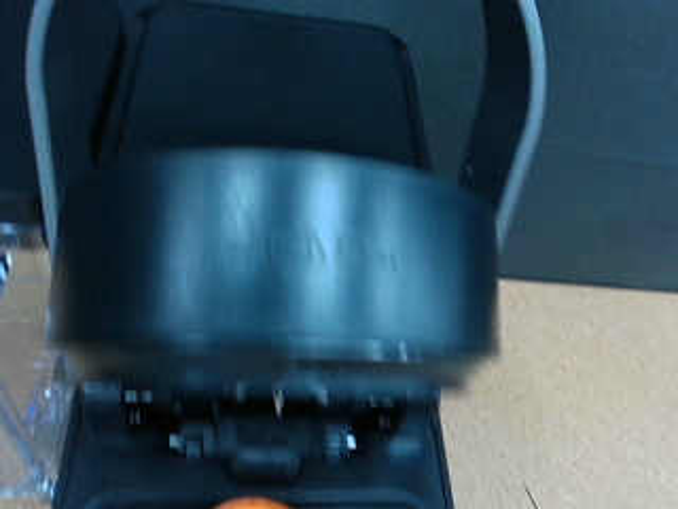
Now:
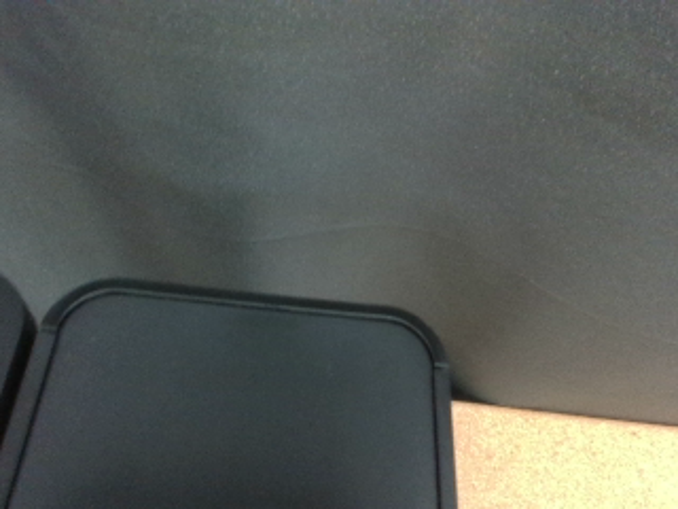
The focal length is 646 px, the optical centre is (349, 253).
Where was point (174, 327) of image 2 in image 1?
[222, 25]
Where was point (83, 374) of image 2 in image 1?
[167, 43]
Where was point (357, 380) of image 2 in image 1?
[348, 57]
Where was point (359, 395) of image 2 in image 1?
[350, 64]
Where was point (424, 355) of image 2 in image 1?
[393, 49]
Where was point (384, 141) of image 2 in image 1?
out of view
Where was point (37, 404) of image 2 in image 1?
[139, 54]
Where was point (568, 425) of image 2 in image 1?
[525, 283]
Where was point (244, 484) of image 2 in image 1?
[280, 97]
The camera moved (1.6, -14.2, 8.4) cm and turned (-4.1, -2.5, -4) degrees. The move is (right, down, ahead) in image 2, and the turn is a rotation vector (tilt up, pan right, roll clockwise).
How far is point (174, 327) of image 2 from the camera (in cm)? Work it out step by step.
Match in image 1: (222, 25)
Lens distortion: small
Corrected for the turn = (222, 25) rotated by (4.1, 2.5, 4) degrees = (266, -34)
Disparity in y = -34 - 327 = -361 px
Pixels from centre = -34 - 253 = -287 px
Depth = (focal length * move down - pixels from centre * move ahead) / disparity = (646 * (-14.2) - (-287) * 8.4) / (-361) = (-9173.2 - (-2410.8)) / (-361) = -6762.4 / (-361) = 18.7 cm
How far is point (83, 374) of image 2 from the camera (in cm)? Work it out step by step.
Match in image 1: (167, 43)
Lens distortion: small
Corrected for the turn = (167, 43) rotated by (4.1, 2.5, 4) degrees = (209, -18)
Disparity in y = -18 - 374 = -392 px
Pixels from centre = -18 - 253 = -271 px
Depth = (focal length * move down - pixels from centre * move ahead) / disparity = (646 * (-14.2) - (-271) * 8.4) / (-392) = (-9173.2 - (-2276.4)) / (-392) = -6896.8 / (-392) = 17.6 cm
